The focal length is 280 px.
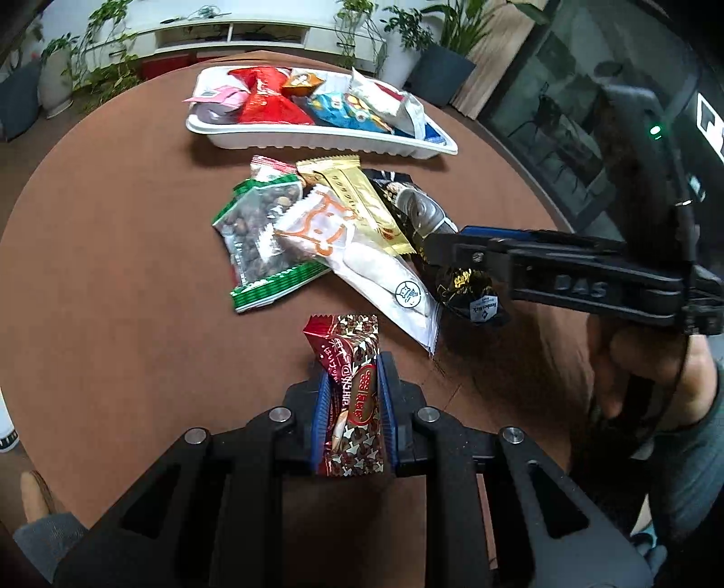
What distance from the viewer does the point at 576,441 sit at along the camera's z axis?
163 mm

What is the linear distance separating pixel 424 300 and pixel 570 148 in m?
3.012

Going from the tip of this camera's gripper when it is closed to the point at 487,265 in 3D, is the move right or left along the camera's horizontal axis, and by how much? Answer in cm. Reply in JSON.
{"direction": "right", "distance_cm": 6.4}

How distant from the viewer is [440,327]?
0.173 metres

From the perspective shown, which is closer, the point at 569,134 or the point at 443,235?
the point at 443,235

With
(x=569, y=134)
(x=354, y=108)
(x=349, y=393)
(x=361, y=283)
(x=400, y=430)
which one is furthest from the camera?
(x=569, y=134)

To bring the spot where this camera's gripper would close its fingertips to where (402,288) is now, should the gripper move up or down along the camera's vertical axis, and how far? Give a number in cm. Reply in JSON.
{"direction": "up", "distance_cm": 3.6}

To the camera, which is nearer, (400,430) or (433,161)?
(400,430)

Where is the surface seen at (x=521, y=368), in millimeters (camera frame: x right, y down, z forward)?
(124, 59, 180)

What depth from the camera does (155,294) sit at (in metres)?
0.125

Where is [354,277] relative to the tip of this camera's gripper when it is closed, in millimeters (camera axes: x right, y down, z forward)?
(0, -42, 15)

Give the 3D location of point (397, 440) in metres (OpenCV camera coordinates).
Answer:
(0.012, 0.041, 0.069)

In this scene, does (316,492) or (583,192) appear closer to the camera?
(316,492)

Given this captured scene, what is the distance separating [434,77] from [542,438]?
2463 millimetres

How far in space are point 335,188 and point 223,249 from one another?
0.278 feet

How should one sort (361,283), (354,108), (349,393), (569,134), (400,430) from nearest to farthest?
(400,430) → (349,393) → (361,283) → (354,108) → (569,134)

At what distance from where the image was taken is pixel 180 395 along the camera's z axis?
10.5 centimetres

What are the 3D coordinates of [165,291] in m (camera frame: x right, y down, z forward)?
(-0.102, 0.001, 0.128)

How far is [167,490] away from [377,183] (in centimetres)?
21.4

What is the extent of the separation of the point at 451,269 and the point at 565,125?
3042 millimetres

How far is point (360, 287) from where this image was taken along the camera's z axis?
0.146 metres

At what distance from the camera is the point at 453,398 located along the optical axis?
0.150 metres

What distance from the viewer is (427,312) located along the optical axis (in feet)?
0.530

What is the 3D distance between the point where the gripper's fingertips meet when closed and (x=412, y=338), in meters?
0.047

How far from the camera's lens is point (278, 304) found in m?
0.148

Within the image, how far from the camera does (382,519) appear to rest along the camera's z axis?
104 mm

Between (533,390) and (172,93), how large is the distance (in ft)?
1.620
